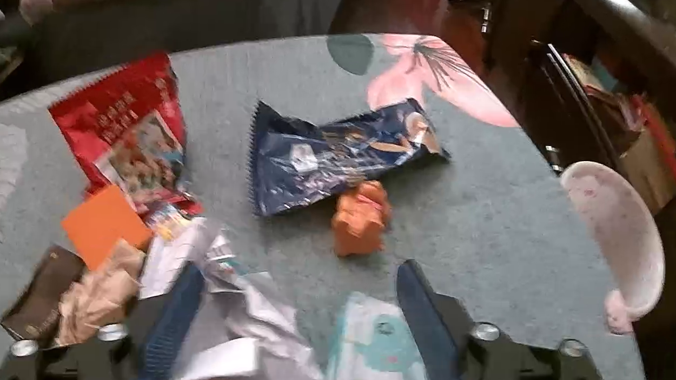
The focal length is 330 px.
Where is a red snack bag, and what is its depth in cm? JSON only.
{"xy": [130, 132], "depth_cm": 19.7}
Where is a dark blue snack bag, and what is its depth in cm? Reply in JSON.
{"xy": [340, 153], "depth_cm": 19.7}
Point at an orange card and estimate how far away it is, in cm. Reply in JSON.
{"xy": [105, 226], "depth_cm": 13.6}
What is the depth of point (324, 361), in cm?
13.7
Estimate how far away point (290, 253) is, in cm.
17.2
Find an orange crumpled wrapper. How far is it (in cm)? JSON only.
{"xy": [359, 221], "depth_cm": 16.1}
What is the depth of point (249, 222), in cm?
18.4
